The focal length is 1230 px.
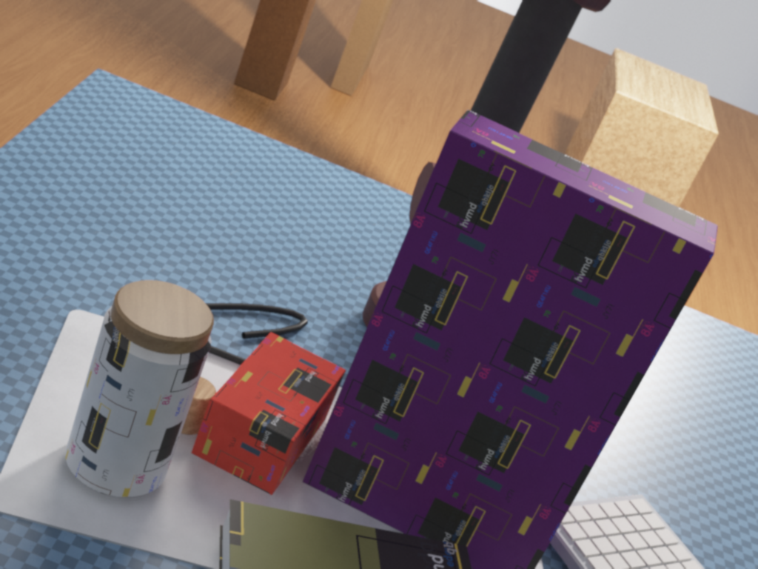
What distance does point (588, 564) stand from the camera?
101.0cm

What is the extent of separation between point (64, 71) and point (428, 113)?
121.5 cm

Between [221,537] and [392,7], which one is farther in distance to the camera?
[392,7]

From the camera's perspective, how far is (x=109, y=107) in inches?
56.76

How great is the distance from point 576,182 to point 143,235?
539 mm

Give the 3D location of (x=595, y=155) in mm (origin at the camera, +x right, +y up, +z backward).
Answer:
(642, 381, -3635)

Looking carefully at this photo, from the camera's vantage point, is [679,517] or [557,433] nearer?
[557,433]

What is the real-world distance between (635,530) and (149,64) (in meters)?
2.752

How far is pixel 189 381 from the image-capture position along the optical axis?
863 millimetres

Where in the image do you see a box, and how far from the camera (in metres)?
(268,413), 0.957 metres

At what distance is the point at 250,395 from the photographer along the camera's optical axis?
3.175 feet

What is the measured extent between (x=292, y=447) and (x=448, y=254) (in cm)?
20.2

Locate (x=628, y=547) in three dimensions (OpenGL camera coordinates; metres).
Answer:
(0.213, -0.223, -1.044)

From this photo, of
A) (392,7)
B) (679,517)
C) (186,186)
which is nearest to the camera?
(679,517)

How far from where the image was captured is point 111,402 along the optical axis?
0.858 metres

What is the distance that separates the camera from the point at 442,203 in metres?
0.859

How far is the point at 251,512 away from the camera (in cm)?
90.0

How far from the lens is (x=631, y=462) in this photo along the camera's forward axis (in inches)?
46.94
